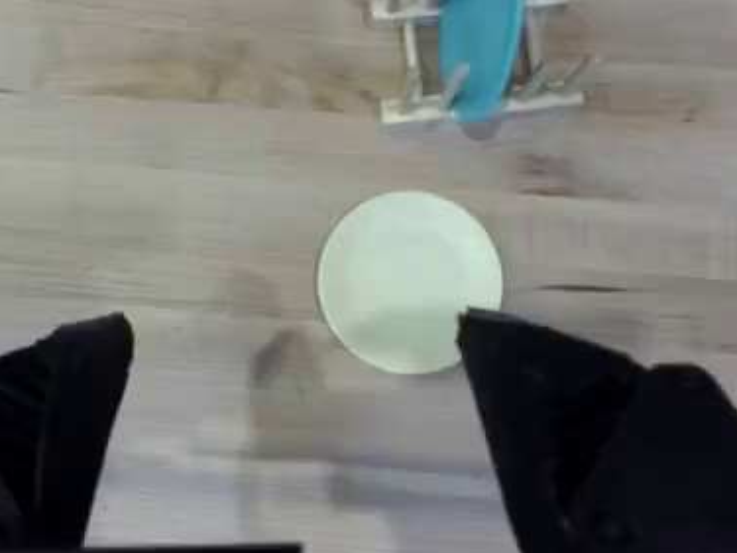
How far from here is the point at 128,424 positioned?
43.9cm

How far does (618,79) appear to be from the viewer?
48.9 centimetres

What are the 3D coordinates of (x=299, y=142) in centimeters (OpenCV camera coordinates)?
(-4.5, -8.7, 46.7)

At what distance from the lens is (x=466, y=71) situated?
40.4 cm

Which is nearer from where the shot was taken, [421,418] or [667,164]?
[421,418]

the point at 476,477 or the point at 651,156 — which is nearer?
the point at 476,477

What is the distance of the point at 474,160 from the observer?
475 mm

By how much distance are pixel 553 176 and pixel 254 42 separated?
21.4cm

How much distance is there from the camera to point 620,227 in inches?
18.83

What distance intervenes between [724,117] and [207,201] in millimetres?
338

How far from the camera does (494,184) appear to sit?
18.68 inches

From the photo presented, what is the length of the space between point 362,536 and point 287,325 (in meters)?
0.137

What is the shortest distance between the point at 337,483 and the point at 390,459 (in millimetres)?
36

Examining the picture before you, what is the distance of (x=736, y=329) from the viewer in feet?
1.565

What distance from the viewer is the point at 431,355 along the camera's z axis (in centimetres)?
45.1

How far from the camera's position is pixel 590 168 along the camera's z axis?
1.578ft

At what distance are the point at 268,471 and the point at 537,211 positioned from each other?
237 mm

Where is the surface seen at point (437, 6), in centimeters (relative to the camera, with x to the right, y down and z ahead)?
(4.3, -17.3, 46.8)

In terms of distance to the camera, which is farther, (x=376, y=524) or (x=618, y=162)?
(x=618, y=162)

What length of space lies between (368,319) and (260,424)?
0.309 ft

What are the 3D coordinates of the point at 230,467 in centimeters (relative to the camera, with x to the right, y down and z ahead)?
(-8.6, 11.9, 44.2)
